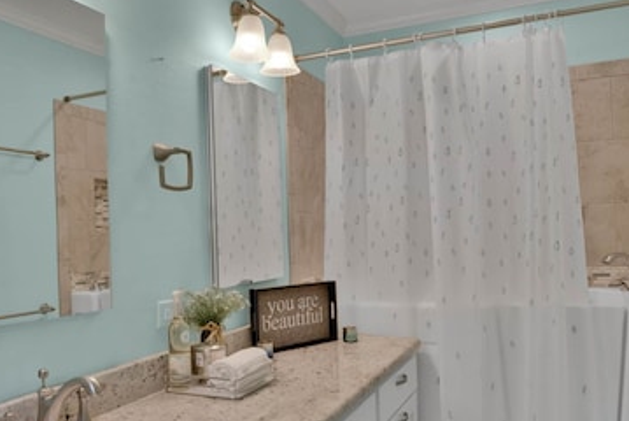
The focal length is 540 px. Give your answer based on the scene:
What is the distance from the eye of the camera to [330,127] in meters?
2.50

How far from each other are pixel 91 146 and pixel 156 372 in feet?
2.28

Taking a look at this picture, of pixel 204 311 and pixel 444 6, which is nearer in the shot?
pixel 204 311

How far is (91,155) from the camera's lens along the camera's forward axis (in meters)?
1.44

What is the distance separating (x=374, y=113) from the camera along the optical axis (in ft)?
8.06

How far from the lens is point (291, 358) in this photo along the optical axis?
2025 mm

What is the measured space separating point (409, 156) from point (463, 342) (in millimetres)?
815

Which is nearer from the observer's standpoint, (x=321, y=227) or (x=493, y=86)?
(x=493, y=86)

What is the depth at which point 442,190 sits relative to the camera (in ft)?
7.40

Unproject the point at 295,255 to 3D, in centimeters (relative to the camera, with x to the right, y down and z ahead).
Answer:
(-10, 22, 263)

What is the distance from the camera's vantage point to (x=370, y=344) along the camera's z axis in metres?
2.21

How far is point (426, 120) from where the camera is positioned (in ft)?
7.61

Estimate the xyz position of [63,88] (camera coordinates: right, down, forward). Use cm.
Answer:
(-64, -31, 137)

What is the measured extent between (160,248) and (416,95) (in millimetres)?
1318

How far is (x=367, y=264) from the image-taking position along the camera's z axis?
246 cm

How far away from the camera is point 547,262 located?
84.0 inches

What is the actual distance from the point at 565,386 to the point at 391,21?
7.40 feet

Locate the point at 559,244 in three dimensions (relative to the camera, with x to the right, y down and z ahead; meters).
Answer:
(0.93, 0.13, 2.11)

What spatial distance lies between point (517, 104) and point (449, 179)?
1.27 feet

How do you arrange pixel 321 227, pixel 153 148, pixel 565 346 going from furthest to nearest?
pixel 321 227 > pixel 565 346 > pixel 153 148

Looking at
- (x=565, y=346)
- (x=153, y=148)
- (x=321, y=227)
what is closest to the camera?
(x=153, y=148)

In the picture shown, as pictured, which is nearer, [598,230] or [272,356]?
[272,356]

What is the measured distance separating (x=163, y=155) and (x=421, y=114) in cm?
118
